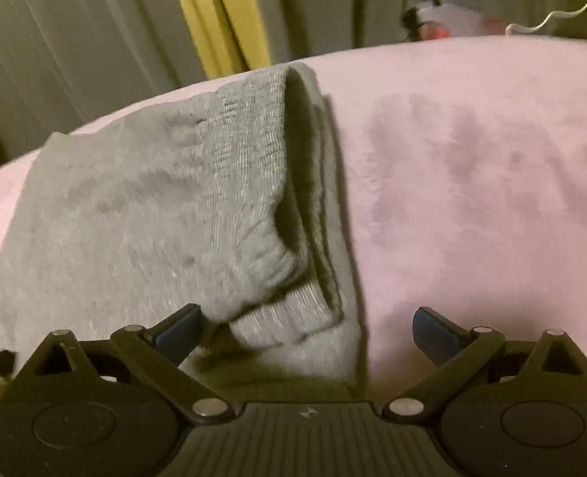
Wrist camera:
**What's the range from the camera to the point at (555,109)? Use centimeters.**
22.8 centimeters

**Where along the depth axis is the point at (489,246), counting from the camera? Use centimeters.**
17.6 centimeters

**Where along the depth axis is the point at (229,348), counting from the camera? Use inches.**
6.3 inches

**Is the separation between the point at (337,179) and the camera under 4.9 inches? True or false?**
False

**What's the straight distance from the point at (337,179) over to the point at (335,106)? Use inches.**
3.9 inches

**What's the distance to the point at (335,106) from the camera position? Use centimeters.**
29.0 centimeters

